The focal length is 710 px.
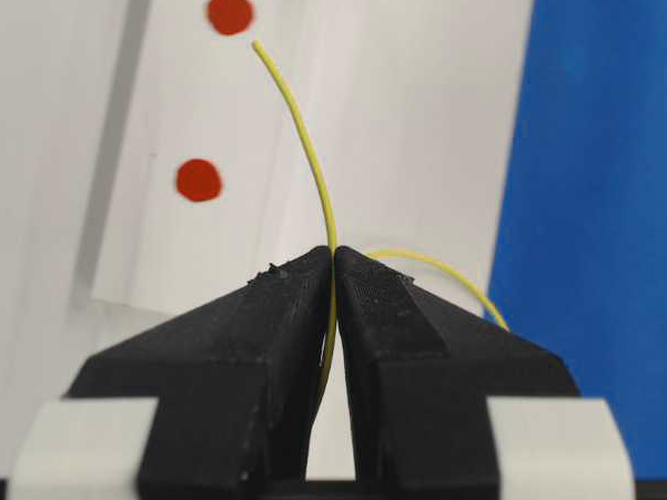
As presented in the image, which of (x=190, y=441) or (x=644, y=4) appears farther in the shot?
(x=644, y=4)

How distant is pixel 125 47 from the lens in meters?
0.272

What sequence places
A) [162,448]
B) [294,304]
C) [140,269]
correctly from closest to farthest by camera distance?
[162,448], [294,304], [140,269]

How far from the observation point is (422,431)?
0.067 metres

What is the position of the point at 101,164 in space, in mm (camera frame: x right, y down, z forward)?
(-89, -33, 269)

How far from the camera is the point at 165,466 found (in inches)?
2.47

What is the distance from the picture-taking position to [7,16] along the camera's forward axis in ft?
0.884

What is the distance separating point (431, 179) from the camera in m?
0.278

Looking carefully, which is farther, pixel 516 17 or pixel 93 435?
pixel 516 17

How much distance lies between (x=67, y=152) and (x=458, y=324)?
8.46 inches

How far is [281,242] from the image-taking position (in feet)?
0.894

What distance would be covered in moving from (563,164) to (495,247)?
44 mm

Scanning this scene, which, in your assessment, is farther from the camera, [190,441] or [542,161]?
[542,161]

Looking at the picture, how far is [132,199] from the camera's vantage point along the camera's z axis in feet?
0.821

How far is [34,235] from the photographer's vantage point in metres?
0.266

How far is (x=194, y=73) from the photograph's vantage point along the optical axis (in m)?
0.252

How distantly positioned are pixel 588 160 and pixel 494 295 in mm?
68

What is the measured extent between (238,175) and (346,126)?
0.168 ft

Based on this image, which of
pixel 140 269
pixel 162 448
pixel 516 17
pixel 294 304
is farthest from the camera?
pixel 516 17

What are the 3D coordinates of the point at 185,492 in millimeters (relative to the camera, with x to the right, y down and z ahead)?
(-13, 21, 62)

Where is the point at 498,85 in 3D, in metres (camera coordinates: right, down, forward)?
(0.066, -0.066, 0.282)

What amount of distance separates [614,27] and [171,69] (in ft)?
0.592
